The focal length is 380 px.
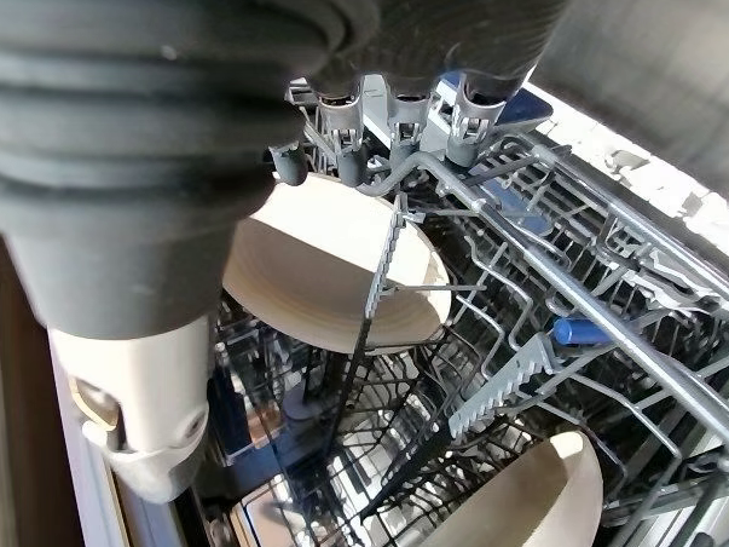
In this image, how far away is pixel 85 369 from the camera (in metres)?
0.061

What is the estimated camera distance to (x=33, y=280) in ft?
0.168

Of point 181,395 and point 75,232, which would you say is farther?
point 181,395

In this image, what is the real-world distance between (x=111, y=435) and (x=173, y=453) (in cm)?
1.4

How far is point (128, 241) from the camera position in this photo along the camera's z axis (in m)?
0.048

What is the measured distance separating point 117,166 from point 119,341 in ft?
0.089

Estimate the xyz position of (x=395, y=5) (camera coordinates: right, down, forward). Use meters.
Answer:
(0.004, -0.037, 0.055)

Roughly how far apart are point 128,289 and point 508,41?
0.074m

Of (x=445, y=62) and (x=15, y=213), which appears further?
(x=445, y=62)

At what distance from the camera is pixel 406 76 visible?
77 millimetres

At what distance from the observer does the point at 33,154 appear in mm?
43

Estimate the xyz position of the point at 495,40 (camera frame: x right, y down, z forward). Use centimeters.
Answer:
(2.3, -4.0, 6.9)

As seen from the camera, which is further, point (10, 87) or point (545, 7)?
point (545, 7)

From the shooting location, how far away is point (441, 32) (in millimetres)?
65

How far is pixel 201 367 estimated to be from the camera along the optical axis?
71mm

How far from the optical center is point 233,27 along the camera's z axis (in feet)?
0.135
